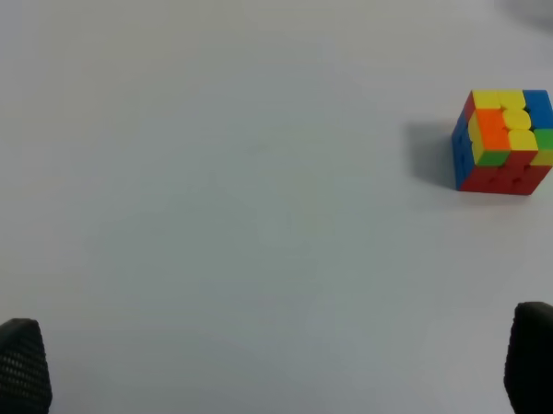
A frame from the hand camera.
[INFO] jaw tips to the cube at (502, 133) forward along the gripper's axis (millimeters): 279
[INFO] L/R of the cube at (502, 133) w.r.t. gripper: right
